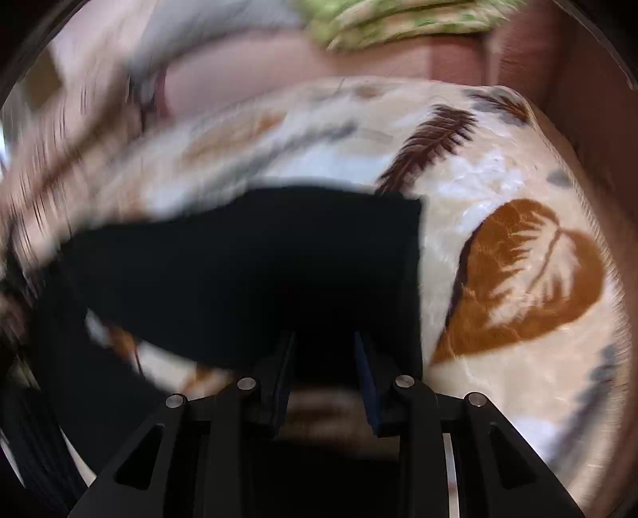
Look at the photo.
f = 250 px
**Question:** Which object lies further away from the lens, pixel [341, 401] or pixel [179, 282]?
**Answer:** pixel [179, 282]

**Question:** Which object lies further away from the lens, pixel [209, 397] or pixel [315, 277]?
**Answer:** pixel [315, 277]

**Question:** Measure pixel [209, 397] to pixel [341, 401], straight line. Give it in centimeters.
**Answer:** 5.8

**Question:** Quick check: how far is pixel [292, 267] from pixel [315, 277]? Give it in centimeters.
**Answer:** 1.5

**Question:** What's the depth to pixel [362, 306]? Give it in centimeters.
**Answer:** 12.2

